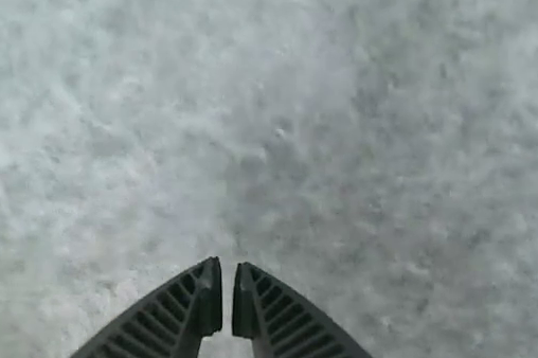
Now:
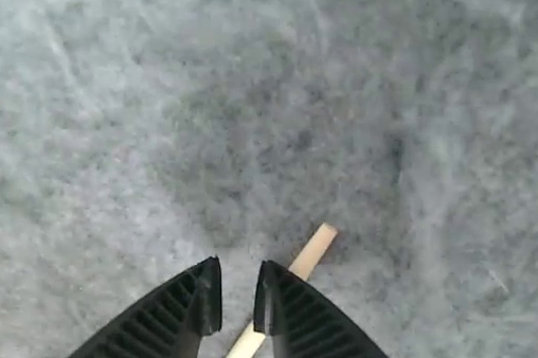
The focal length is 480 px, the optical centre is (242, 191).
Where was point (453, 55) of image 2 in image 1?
[235, 183]
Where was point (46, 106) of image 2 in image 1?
out of view
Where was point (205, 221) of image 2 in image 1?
[88, 308]
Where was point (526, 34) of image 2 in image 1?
[276, 168]
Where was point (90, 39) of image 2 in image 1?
[21, 185]
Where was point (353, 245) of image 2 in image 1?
hidden
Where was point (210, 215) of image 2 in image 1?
[91, 303]
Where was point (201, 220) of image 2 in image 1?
[85, 308]
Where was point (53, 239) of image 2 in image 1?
out of view
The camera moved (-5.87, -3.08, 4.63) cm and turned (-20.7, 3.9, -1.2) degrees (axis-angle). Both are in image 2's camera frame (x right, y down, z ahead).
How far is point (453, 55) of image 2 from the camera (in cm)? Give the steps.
Same point in image 1: (235, 183)
Lens distortion: small
With the camera's turn undone = (235, 183) rotated by (20.7, -3.9, 1.2) degrees = (202, -1)
Parallax in x = 202 − 453 = -251 px
Pixels from centre = 202 − 242 = -40 px
Depth = (focal length × move right − pixels from centre × move ahead) ÷ parallax = (480 × (-5.87) − (-40) × 4.63) ÷ (-251) = (-2817.6 − (-185.2)) ÷ (-251) = -2632.4 ÷ (-251) = 10.5 cm
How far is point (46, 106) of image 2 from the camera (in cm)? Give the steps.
Same point in image 1: out of view, so can't triangulate
Depth by eye ≈ 12.9 cm
